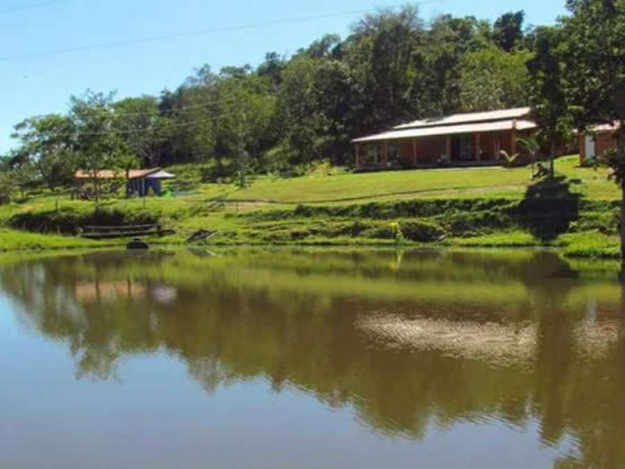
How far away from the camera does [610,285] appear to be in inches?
863

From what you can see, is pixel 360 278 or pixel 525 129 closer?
pixel 360 278

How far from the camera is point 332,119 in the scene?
242ft

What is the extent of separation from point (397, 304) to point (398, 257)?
12.7 m

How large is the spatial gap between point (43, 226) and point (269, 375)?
44.1 m

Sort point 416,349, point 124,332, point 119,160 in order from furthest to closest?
point 119,160
point 124,332
point 416,349

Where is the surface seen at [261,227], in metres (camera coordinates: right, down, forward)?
(-3.15, -0.43, 44.53)

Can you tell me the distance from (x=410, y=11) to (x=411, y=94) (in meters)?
7.94

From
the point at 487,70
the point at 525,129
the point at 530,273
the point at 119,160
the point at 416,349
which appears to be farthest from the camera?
the point at 487,70

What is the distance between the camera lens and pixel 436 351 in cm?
1470

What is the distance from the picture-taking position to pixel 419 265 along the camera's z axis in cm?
2941

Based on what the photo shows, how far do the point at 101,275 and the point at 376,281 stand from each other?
1304 centimetres

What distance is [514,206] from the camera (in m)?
37.2

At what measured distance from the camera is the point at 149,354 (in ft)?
52.5

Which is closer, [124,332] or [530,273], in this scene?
[124,332]

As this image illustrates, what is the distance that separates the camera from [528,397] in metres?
11.4

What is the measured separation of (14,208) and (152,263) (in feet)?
104

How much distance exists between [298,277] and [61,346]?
38.3ft

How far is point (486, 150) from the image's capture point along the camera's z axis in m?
55.3

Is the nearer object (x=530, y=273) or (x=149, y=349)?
(x=149, y=349)

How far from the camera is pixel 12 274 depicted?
3391 cm

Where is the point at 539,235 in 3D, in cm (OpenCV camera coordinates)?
(1090, 7, 3453)

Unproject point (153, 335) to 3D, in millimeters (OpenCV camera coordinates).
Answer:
(-4006, 2531, 18109)
